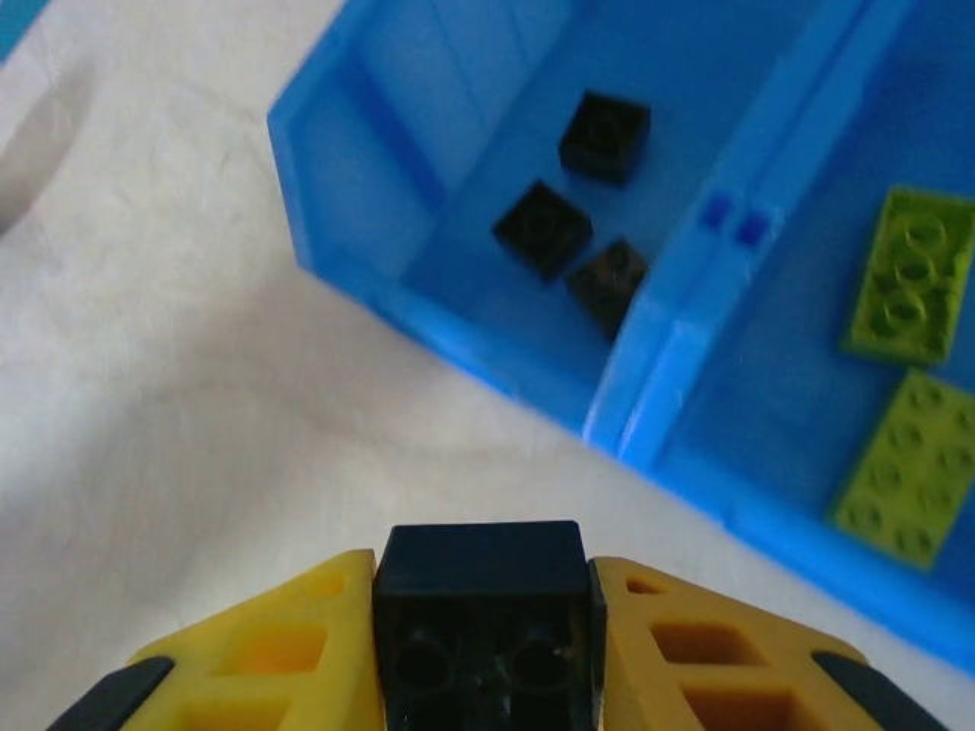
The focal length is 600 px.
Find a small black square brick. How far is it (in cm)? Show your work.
Position in the image: (543, 229)
Opposite edges: (517, 204), (572, 256)
Size in the image = √((572 - 517)² + (256 - 204)²) = 76 px
Real size ≈ 3.5 cm
Distance from the camera = focal length · real size / size in the image = 600 · 3.5 / 76 = 27.6 cm
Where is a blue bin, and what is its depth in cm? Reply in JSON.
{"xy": [424, 110], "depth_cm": 25.6}
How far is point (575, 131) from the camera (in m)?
0.274
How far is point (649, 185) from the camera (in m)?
0.278
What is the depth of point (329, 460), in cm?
29.1
